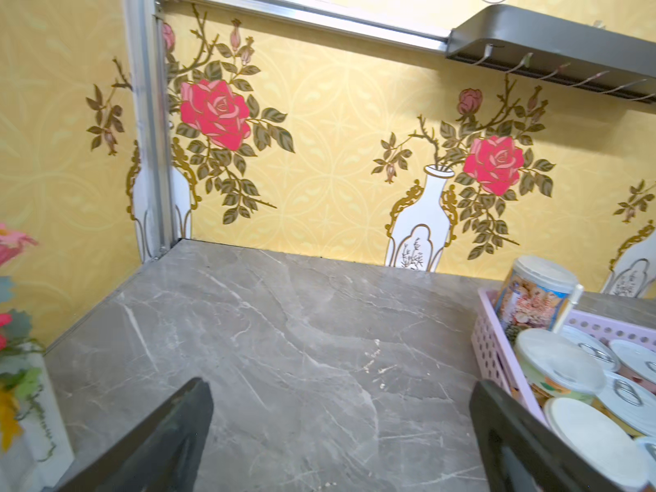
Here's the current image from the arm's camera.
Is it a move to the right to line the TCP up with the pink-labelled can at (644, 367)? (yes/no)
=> Yes.
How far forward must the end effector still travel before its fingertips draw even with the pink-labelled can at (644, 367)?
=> 16.2cm.
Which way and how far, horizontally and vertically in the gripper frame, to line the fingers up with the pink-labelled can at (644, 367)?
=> Right 36.6cm / down 18.7cm.
